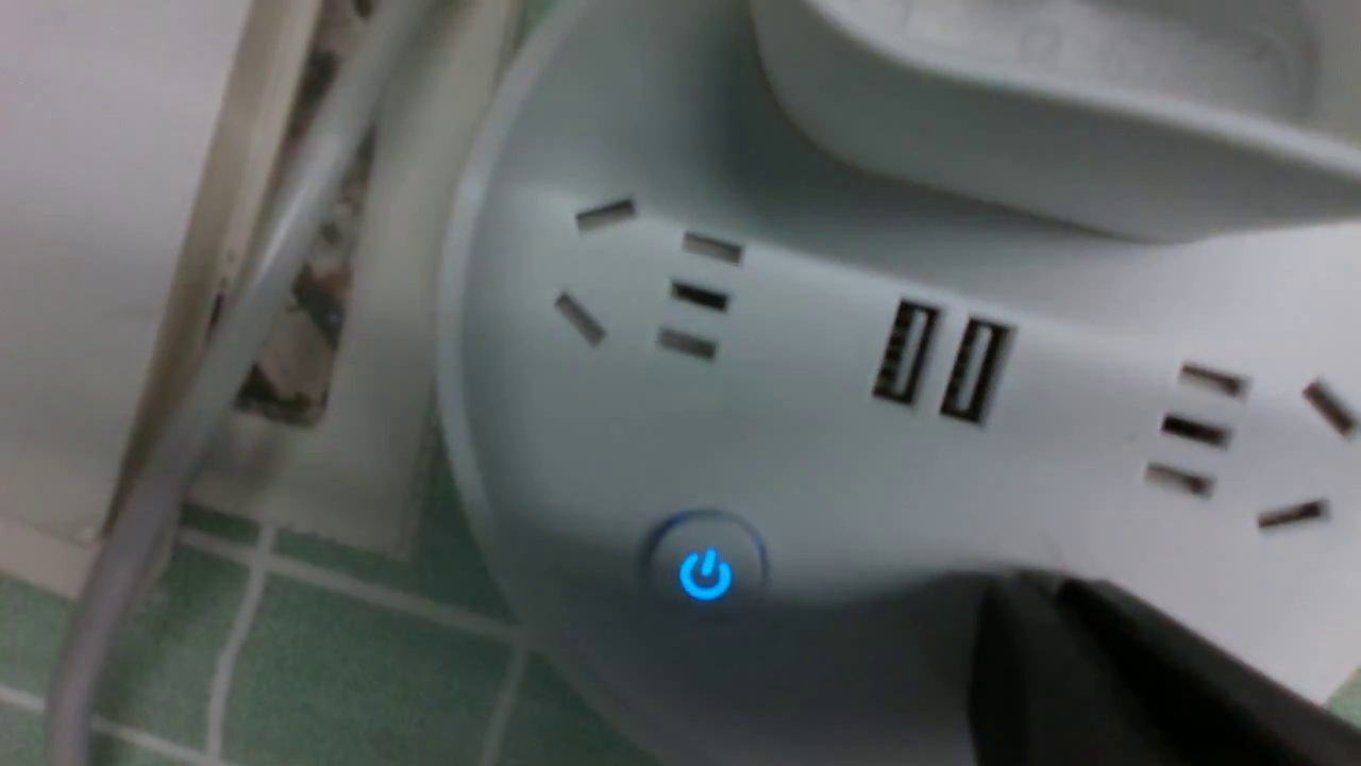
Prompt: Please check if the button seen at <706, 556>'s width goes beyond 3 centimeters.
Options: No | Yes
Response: No

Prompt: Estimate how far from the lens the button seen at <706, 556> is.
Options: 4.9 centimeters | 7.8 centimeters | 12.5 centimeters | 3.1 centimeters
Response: 12.5 centimeters

